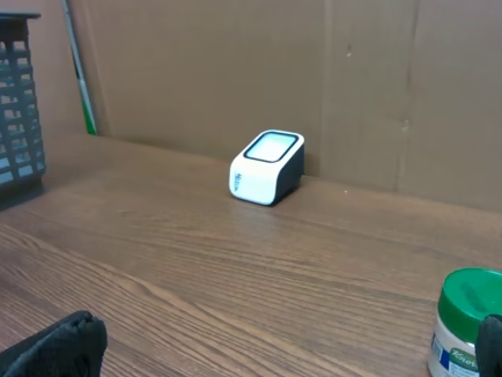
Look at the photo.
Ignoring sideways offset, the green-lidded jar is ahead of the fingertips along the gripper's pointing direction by 148 millimetres.
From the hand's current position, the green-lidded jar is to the right.
